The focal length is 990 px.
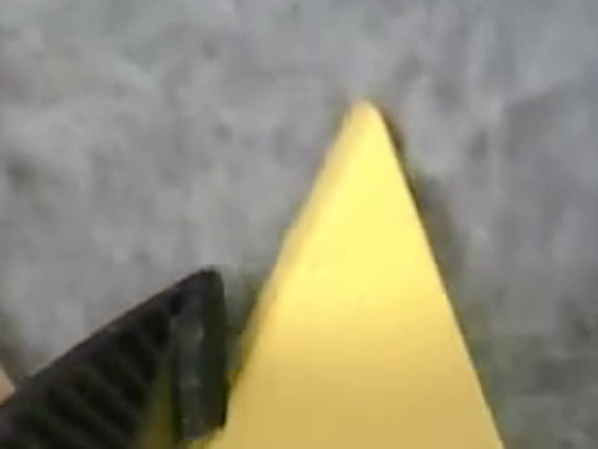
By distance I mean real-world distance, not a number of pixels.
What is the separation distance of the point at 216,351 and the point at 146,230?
0.016 metres

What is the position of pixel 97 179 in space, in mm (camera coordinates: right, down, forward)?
(-22, -5, 109)

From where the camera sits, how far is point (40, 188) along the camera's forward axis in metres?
0.109

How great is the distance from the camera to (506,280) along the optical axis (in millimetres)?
120

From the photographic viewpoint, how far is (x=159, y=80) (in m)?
0.105

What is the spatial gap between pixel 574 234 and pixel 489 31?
0.028 metres

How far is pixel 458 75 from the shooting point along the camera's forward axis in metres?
0.109

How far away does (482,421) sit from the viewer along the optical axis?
114 mm

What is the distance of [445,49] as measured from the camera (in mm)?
107

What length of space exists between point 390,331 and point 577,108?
0.108 feet

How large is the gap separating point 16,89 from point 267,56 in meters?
0.027

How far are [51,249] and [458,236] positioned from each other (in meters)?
0.047

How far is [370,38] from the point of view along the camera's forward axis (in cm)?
10.6

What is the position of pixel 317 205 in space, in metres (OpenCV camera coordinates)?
(0.002, -0.002, 0.109)

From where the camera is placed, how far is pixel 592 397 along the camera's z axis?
0.420 ft

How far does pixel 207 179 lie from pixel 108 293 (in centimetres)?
1.8

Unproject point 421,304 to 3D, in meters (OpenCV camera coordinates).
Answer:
(0.013, 0.009, 0.108)

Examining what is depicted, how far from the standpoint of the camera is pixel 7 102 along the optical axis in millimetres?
104
